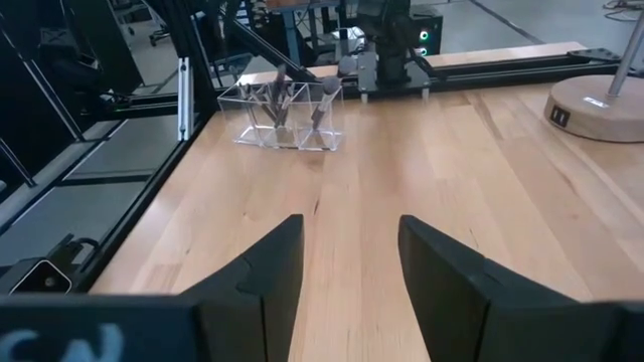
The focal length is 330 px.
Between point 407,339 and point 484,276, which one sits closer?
point 484,276

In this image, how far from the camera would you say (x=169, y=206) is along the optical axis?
0.432 metres

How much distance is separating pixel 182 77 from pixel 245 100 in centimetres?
18.3

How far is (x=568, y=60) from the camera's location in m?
0.577

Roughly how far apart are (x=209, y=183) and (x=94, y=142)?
0.337m

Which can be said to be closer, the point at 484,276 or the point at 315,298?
the point at 484,276

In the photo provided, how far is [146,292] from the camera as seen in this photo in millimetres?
330

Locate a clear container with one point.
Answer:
[283, 129]

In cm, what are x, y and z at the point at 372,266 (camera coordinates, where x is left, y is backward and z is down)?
(-5.1, -31.7, 8.2)

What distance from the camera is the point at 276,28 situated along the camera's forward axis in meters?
1.750

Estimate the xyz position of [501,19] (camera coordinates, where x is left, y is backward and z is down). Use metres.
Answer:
(-1.775, -3.165, -1.583)

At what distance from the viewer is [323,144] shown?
0.493 meters

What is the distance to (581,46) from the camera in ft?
2.049

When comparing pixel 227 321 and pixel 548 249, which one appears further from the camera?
pixel 548 249

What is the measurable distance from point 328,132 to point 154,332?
0.473m

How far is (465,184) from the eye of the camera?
389 mm

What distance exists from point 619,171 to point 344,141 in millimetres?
333

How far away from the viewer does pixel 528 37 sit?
2707 millimetres
